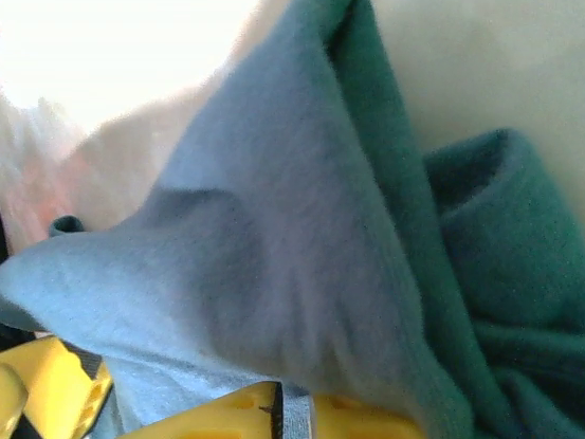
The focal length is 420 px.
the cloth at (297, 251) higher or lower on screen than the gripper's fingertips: Higher.
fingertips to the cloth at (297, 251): 0.04 m.
